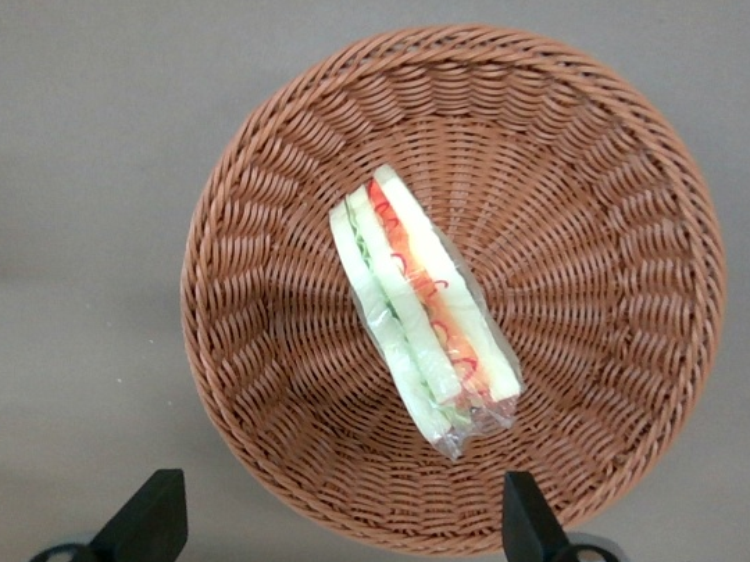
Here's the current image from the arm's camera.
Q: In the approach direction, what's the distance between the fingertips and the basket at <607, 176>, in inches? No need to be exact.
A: 6 inches
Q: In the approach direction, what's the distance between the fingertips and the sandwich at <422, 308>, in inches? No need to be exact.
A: 3 inches
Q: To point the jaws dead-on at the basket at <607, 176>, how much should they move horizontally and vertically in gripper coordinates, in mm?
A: Right 137 millimetres / up 101 millimetres
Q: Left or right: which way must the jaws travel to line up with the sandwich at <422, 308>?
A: Right
